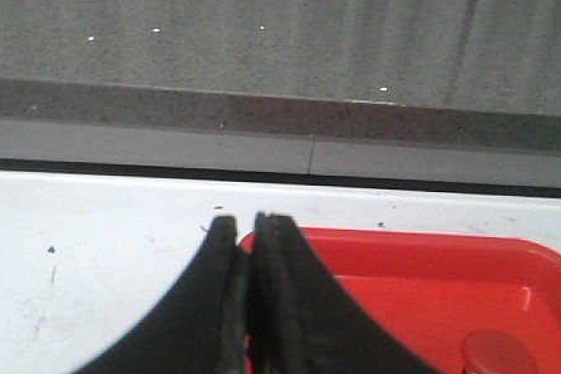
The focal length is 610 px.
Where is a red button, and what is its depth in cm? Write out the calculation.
Location: (498, 363)
Endpoints: (464, 363), (536, 363)
Span in the image = 536 - 464 = 72 px
Real span ~ 3.7 cm
Distance from the camera = focal length * real span / span in the image = 610 * 3.7 / 72 = 31.3 cm
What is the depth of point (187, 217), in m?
0.54
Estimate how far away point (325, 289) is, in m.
0.09
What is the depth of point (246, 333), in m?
0.10
